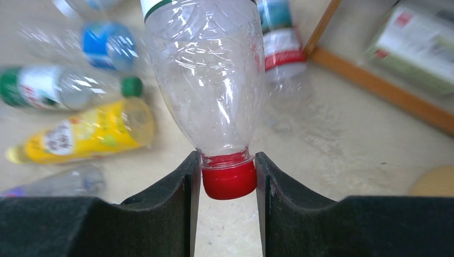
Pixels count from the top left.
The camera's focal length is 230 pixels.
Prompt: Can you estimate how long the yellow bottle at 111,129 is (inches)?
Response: I make the yellow bottle at 111,129 about 8.8 inches.

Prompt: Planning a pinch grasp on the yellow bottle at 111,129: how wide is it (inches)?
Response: That'd be about 2.4 inches.

